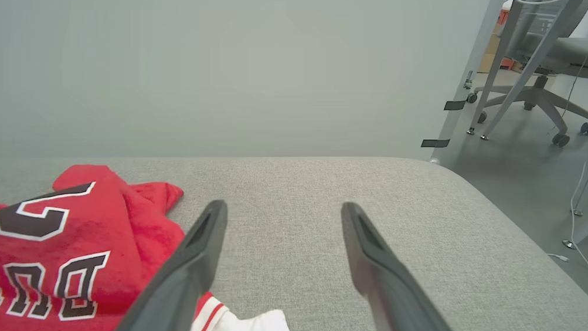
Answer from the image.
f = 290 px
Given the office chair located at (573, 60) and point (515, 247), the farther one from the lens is the office chair located at (573, 60).
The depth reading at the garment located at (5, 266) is 170 millimetres.
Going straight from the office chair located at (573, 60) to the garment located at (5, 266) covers 1868 millimetres.
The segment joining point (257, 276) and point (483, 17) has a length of 627 millimetres.
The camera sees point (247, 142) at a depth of 660 millimetres.
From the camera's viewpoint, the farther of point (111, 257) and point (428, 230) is point (428, 230).
